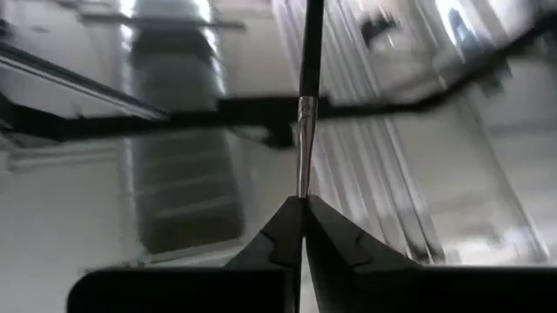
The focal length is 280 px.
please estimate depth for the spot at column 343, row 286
about 0.063 metres
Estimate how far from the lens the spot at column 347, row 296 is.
about 0.061 metres
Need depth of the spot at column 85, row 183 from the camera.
about 0.878 metres
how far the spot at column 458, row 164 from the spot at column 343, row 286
about 1.510 metres
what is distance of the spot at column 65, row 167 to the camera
about 0.873 metres
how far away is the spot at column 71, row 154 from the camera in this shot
about 0.882 metres
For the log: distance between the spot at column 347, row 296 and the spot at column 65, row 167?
about 1.064 metres
